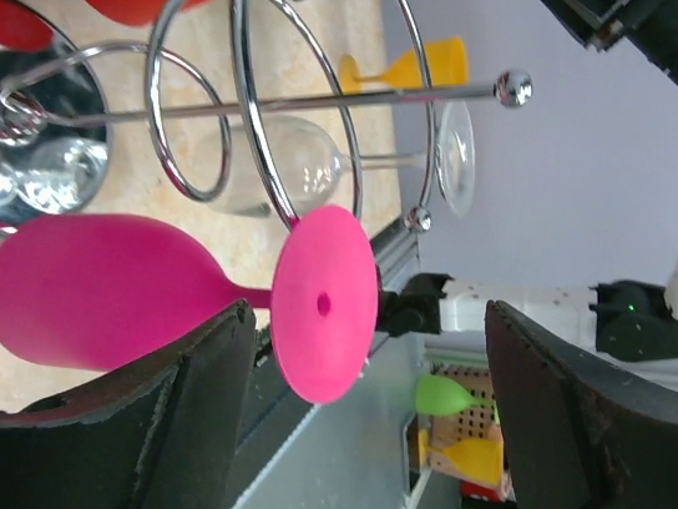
At what distance from the camera does pixel (208, 122) appear? Answer in a sentence.
The distance from the camera to pixel (208, 122) is 46.7 centimeters.
Please compute the straight-line distance between pixel (208, 122) and pixel (254, 205). Answer in a sentence.
The distance from pixel (208, 122) to pixel (254, 205) is 17.5 centimeters.
Tell me how far it is between pixel (303, 227) and pixel (25, 230). Answer in a sentence.
Going straight from pixel (303, 227) to pixel (25, 230) covers 15.4 centimeters.
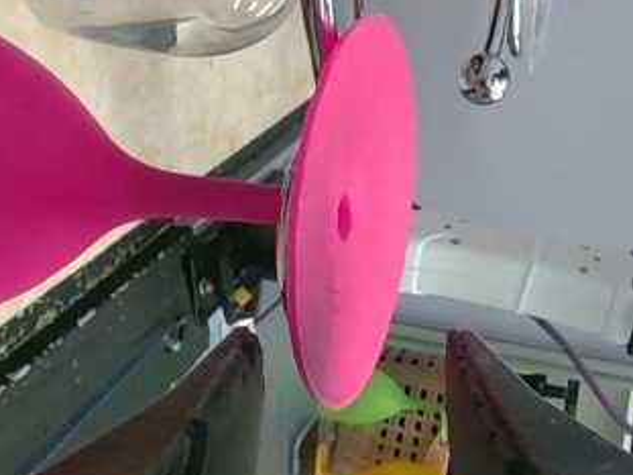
At what distance from the camera does pixel (481, 200) appear? Answer in a sentence.
The distance from the camera to pixel (481, 200) is 96.2 centimeters.
Please compute the straight-line distance between pixel (528, 363) and pixel (102, 414). Answer in a sentence.
The distance from pixel (528, 363) to pixel (102, 414) is 63.1 centimeters.
Tell me how far it is between pixel (393, 337) and pixel (11, 249). Answer in a sentence.
Going straight from pixel (393, 337) to pixel (11, 249) covers 92.2 centimeters.
